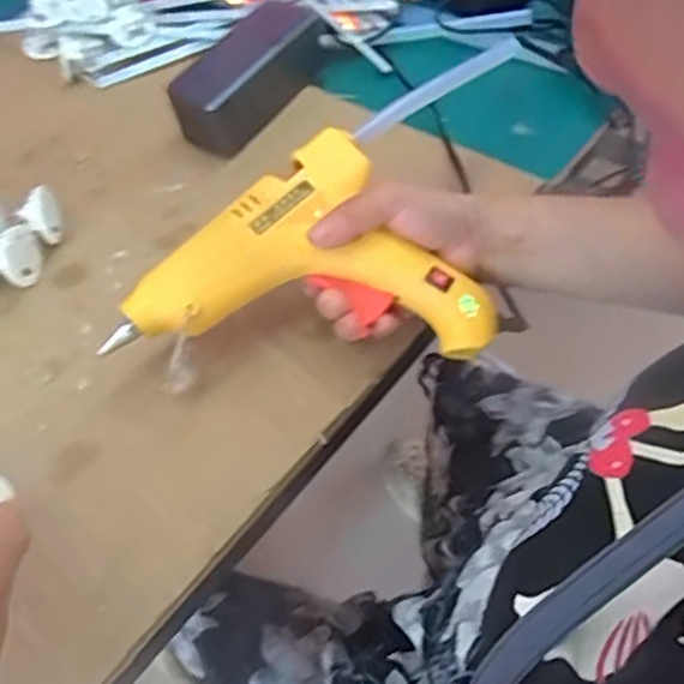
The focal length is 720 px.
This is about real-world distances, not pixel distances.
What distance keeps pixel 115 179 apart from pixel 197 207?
0.229ft

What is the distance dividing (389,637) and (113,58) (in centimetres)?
53.7

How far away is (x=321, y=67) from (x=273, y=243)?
29.5 centimetres

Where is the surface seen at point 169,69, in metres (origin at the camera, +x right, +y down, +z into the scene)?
(-0.151, -0.239, 0.635)

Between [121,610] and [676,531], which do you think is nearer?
[676,531]

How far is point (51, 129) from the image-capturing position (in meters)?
0.595

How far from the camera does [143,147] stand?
0.575 metres

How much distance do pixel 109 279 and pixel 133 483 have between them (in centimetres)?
15.5

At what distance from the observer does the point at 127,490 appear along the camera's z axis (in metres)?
0.401

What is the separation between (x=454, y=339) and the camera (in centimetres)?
40.2

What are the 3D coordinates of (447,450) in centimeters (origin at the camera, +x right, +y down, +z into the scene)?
(10.6, 11.0, 73.3)

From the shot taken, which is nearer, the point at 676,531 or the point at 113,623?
the point at 676,531

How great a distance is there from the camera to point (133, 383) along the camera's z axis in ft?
1.428

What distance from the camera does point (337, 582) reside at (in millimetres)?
1105

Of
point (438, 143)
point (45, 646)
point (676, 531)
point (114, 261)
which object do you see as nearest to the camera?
point (676, 531)

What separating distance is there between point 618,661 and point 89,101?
590 mm

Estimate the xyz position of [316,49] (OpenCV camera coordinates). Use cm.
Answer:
(-2.3, -25.7, 63.8)

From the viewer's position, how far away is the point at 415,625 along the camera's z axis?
0.484 metres

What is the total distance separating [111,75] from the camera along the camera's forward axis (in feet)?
2.076

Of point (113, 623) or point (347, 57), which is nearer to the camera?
point (113, 623)

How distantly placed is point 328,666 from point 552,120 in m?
0.455

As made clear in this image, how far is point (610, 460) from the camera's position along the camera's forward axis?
0.264 metres

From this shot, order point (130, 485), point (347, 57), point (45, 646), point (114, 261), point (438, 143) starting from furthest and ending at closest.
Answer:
1. point (347, 57)
2. point (438, 143)
3. point (114, 261)
4. point (130, 485)
5. point (45, 646)
